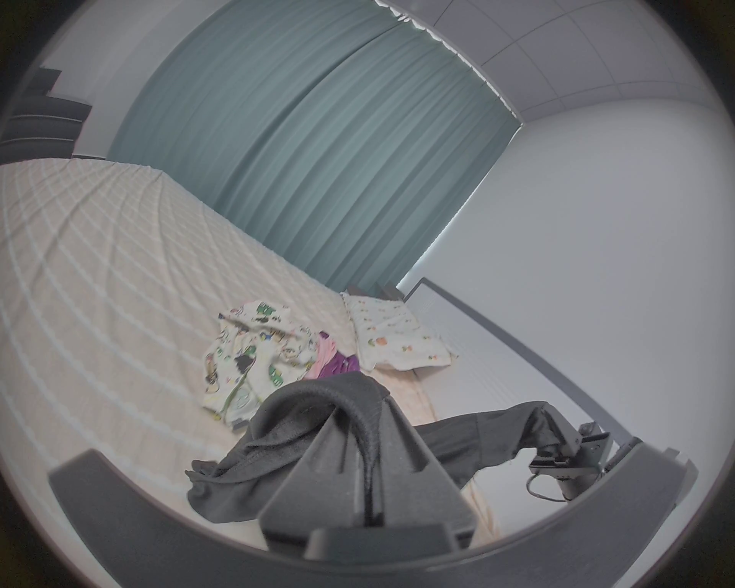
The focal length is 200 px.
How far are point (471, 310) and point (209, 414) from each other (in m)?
1.018

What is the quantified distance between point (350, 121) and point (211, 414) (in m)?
1.815

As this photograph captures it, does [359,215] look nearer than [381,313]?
No

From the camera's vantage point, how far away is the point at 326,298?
3.593 feet

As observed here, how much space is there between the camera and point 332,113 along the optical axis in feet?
3.849

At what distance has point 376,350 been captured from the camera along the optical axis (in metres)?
0.774

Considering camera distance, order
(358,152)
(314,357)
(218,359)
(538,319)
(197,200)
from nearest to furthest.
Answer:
(218,359)
(314,357)
(538,319)
(197,200)
(358,152)

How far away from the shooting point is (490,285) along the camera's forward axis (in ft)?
2.917

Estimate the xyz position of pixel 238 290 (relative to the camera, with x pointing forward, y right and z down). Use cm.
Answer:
(59.4, -42.7, -1.1)

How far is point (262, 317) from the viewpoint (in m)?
0.409

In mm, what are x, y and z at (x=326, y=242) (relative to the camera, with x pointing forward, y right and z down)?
(1538, -322, -414)

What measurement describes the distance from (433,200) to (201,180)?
192.1 centimetres

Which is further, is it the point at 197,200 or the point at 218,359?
the point at 197,200

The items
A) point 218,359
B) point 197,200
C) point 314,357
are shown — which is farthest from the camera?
point 197,200

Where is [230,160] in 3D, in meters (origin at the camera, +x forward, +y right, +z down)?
(1.146, -1.034, -1.015)

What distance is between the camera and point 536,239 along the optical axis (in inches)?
30.38

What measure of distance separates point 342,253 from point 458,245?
90.1 cm

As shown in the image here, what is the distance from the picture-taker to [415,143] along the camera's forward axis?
1.353 m

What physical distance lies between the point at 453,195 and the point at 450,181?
12.8 centimetres

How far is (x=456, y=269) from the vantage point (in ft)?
3.900

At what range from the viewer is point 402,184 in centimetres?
146.7

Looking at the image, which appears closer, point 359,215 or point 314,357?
point 314,357

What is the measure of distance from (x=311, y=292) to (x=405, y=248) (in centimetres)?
99.3
